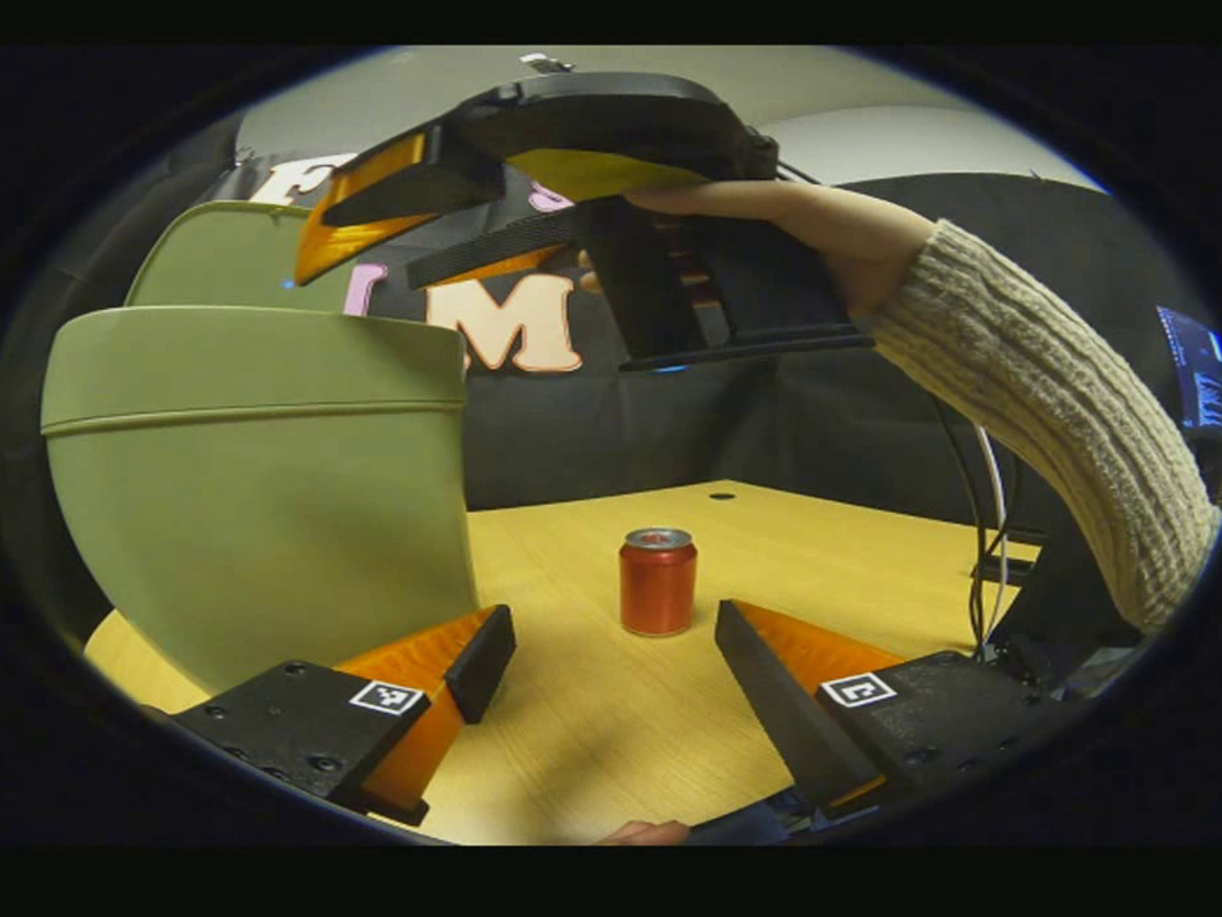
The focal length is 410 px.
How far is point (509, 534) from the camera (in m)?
0.631
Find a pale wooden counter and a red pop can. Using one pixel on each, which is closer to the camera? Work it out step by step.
Pale wooden counter: at (585, 708), depth ~ 21.6 cm
Red pop can: at (658, 581), depth ~ 29.1 cm
Depths: 21.6 < 29.1
Closer to the camera: pale wooden counter
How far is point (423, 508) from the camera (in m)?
0.169
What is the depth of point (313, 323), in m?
0.119
